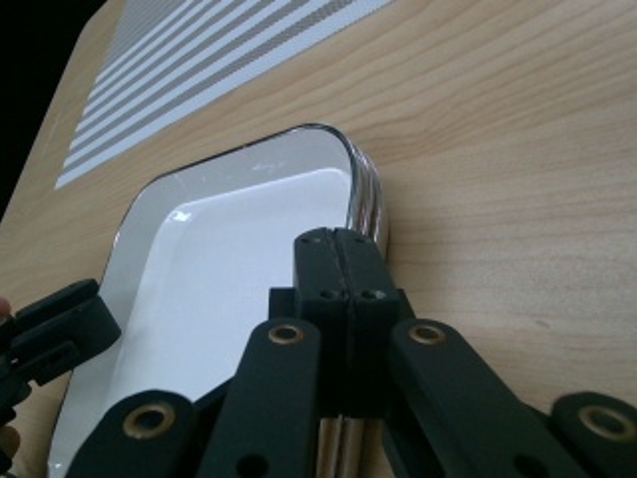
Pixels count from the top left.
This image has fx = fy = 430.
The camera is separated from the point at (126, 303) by 21.5 centimeters.
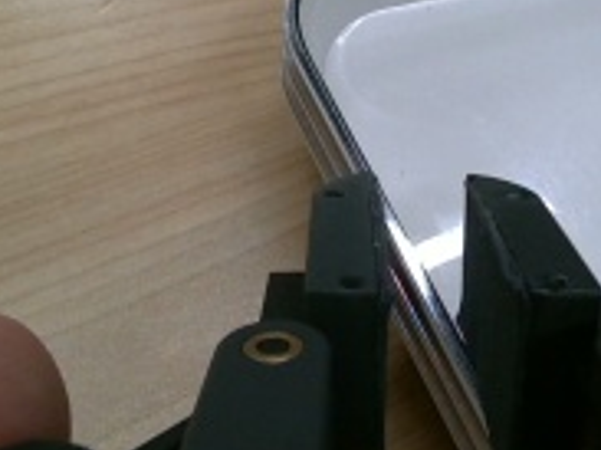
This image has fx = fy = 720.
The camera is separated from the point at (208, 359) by 12.6 centimeters.
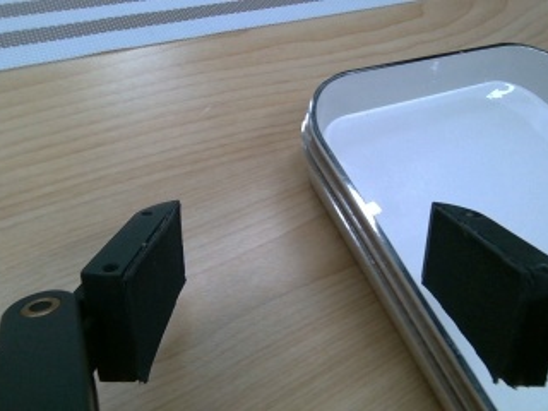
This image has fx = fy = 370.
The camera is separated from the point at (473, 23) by 25.5 centimeters.
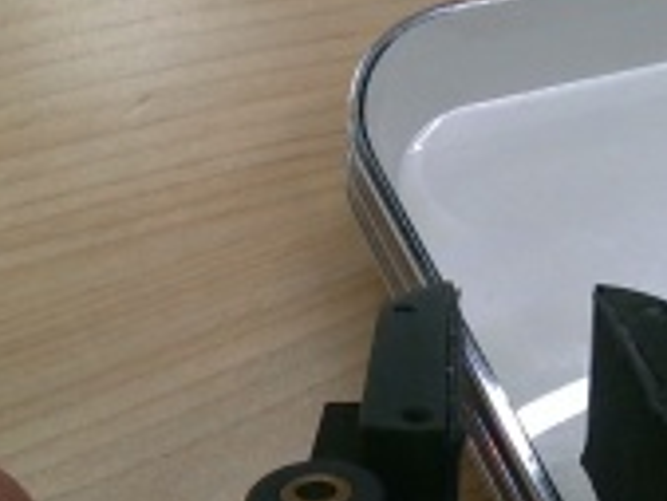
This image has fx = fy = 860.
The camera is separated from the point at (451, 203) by 14.6 centimeters.
